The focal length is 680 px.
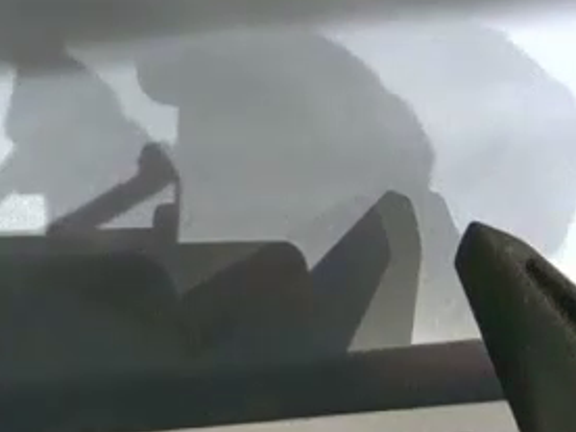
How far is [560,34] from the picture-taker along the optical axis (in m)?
0.165

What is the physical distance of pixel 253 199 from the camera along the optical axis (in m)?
0.153

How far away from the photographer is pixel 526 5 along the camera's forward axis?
0.163 metres

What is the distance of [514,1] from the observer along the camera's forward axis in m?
0.162

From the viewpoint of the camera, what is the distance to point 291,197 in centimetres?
15.5

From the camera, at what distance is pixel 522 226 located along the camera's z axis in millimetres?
167
